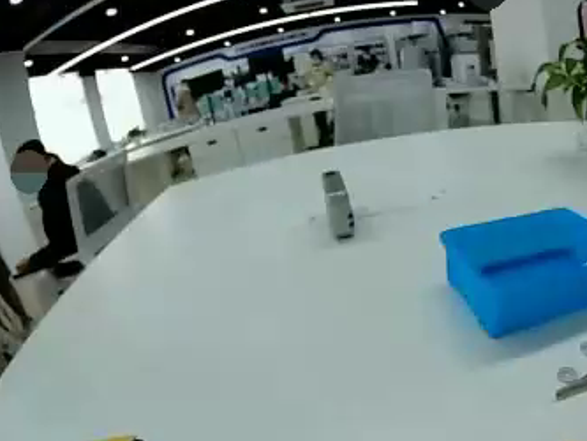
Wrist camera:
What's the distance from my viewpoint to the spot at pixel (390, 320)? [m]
0.329 m

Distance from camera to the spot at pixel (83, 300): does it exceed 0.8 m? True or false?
false

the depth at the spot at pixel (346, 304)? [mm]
372 mm

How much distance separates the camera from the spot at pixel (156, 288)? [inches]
20.3 in

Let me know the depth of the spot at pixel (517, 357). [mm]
241 mm

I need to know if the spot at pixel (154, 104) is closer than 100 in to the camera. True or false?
false

